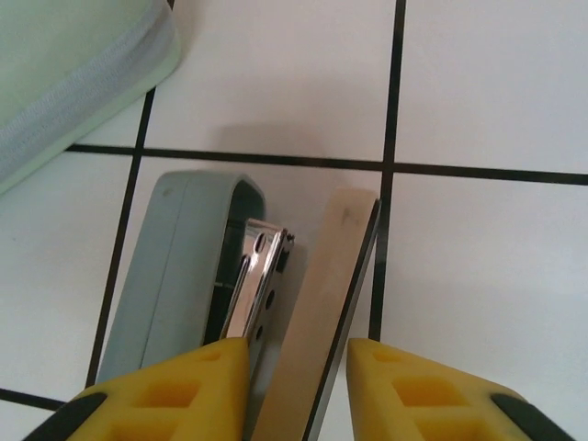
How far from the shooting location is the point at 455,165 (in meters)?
0.126

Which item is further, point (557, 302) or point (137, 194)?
point (137, 194)

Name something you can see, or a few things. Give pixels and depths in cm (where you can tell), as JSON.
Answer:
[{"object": "flat tan strip", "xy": [326, 294]}, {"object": "pale green zip case", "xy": [64, 83], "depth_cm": 11.8}, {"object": "grey stapler", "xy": [179, 266], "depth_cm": 9.7}]

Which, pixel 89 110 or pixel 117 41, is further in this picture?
pixel 89 110

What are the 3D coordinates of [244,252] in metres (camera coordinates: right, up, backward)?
(-0.014, -0.008, -0.105)

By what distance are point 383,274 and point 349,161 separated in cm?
4.2

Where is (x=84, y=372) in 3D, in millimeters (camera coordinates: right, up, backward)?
(-77, -56, -134)

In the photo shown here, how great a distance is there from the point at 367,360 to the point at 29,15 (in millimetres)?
142

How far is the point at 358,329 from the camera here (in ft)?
0.396

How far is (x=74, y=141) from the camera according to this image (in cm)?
15.4

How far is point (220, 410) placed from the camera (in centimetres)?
6.6

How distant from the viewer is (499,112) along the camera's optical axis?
0.126m

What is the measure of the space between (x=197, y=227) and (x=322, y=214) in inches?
1.93

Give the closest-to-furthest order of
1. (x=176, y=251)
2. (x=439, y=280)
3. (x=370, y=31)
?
(x=176, y=251)
(x=439, y=280)
(x=370, y=31)

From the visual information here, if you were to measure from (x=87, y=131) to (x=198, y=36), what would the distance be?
0.062m

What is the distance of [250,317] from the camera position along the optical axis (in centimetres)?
10.1

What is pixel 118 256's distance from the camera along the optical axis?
14.1cm

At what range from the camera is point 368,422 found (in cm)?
6.9
